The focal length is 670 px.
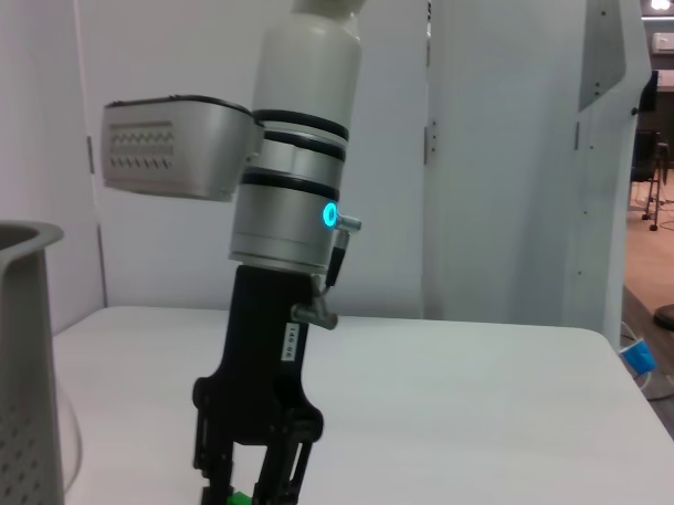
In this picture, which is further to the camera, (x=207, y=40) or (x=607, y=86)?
(x=607, y=86)

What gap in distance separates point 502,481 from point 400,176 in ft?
1.294

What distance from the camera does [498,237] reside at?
2.536 ft

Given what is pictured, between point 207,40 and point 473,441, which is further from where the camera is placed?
point 207,40

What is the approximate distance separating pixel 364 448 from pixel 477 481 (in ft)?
0.276

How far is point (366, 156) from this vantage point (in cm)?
75.6

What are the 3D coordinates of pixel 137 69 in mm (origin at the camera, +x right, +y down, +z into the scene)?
(-221, -203, 753)

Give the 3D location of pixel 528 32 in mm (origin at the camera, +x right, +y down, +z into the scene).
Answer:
(204, -234, 726)

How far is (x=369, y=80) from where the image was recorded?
0.736 meters

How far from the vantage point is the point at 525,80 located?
2.412ft

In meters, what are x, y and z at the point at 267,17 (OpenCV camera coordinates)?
(-0.074, -0.252, 0.728)

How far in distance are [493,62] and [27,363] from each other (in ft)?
1.951

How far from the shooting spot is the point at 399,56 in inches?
28.66

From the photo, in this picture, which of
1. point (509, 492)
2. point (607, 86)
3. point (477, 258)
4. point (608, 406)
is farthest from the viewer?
point (607, 86)

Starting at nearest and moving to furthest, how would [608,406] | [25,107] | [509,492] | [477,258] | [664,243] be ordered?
[509,492], [608,406], [25,107], [477,258], [664,243]

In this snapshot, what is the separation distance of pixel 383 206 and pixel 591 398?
311 millimetres

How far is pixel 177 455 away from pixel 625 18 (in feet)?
4.662

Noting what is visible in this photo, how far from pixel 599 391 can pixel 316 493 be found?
28.0cm

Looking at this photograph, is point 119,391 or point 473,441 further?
point 119,391

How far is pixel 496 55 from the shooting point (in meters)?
0.728

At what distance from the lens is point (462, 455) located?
476mm

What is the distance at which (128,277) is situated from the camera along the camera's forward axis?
814 mm

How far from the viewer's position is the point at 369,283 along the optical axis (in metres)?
0.790
